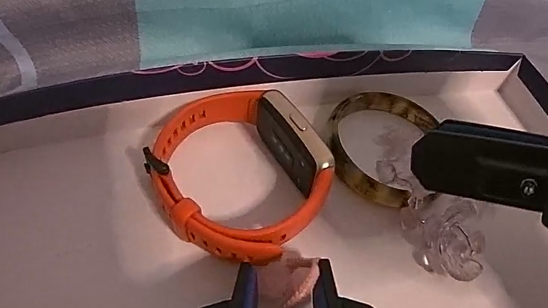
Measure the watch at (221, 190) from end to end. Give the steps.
Physical size ≈ 6.4 cm
Edges: (180, 238), (295, 107)
Size in the image = √((295 − 180)² + (238 − 107)²) = 174 px
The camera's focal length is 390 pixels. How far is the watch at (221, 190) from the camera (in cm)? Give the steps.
Depth = focal length × physical size ÷ size in the image = 390 × 6.4 ÷ 174 = 14.3 cm
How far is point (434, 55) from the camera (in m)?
0.184
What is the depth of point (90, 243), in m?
0.129
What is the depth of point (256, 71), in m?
0.160
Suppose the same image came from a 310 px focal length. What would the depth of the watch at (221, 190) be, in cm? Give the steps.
Depth = focal length × physical size ÷ size in the image = 310 × 6.4 ÷ 174 = 11.4 cm
